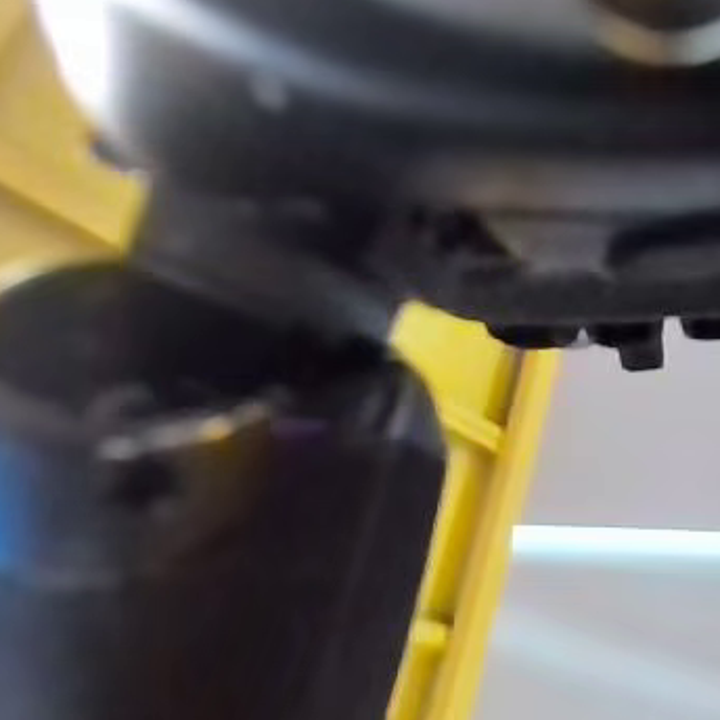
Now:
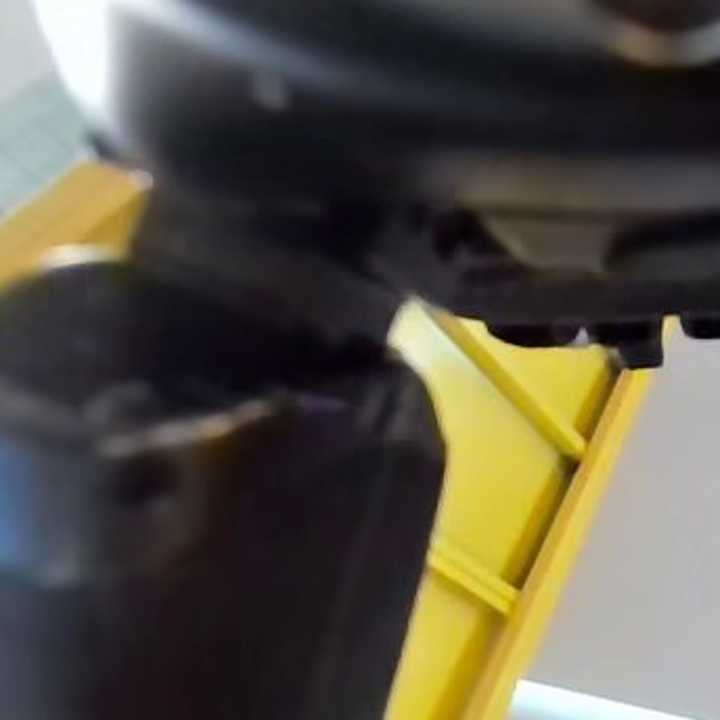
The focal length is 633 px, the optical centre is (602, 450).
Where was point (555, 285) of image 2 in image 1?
on the gripper
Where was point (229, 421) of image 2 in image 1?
on the gripper
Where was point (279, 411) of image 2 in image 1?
on the gripper
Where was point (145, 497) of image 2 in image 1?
on the gripper
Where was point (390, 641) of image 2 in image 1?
on the gripper
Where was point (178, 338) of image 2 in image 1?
on the gripper
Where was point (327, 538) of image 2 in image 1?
on the gripper
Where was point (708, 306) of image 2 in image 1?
on the gripper
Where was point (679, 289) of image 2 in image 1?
on the gripper
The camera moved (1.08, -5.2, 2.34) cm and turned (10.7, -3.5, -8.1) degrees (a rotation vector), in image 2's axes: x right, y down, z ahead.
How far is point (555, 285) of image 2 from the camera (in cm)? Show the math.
Match in image 1: it moves with the camera, so can't triangulate
Estimated depth ≈ 7.0 cm
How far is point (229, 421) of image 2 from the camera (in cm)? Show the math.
Match in image 1: it moves with the camera, so can't triangulate
Estimated depth ≈ 4.6 cm
